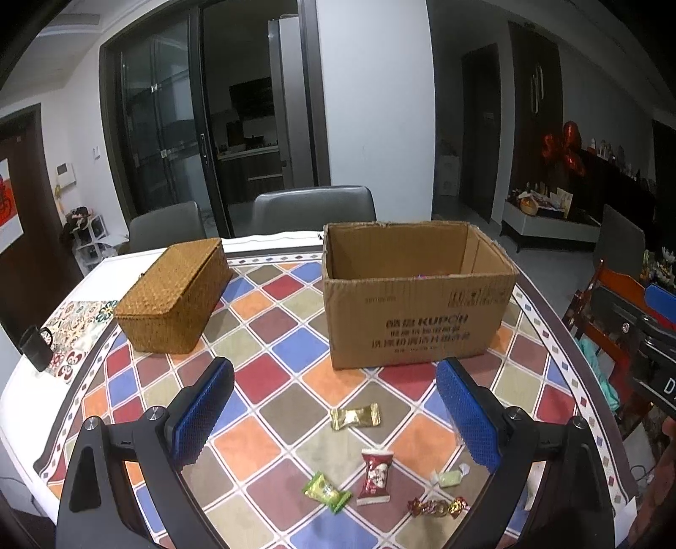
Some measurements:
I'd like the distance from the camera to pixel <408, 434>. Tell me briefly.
Around 261 mm.
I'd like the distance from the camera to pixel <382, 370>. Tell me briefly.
Around 341 mm.
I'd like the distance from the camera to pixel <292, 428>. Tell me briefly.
Around 280 mm.
